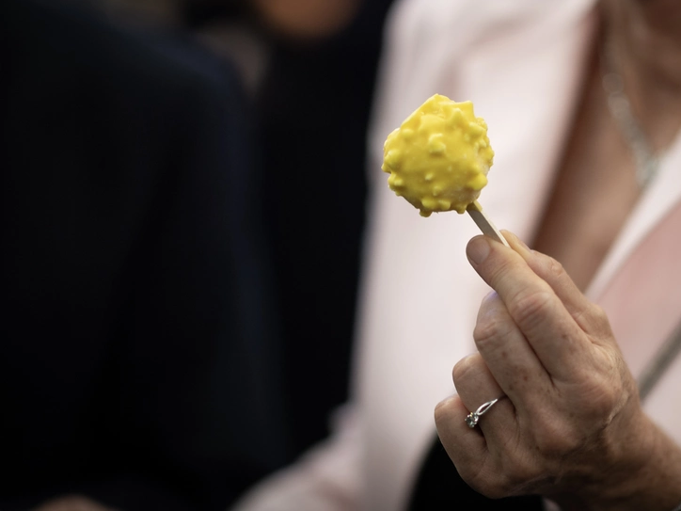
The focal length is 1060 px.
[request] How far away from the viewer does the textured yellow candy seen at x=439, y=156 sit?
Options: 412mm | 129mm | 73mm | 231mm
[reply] 412mm
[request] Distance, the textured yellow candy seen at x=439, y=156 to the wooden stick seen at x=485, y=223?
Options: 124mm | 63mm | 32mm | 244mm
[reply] 32mm
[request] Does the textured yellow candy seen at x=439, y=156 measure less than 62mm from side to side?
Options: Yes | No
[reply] Yes
